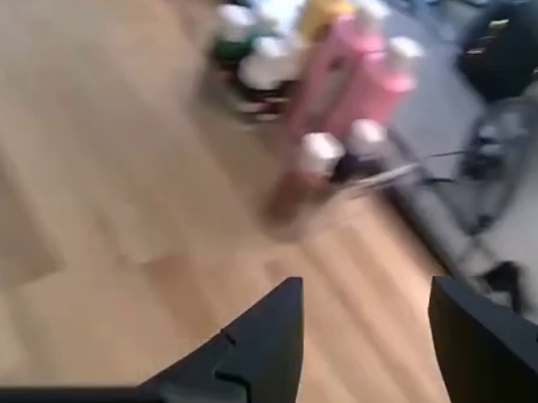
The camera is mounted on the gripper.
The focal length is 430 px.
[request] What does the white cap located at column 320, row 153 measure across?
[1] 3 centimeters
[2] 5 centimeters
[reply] [1] 3 centimeters
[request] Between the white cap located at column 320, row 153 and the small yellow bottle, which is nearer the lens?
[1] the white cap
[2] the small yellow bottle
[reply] [1] the white cap
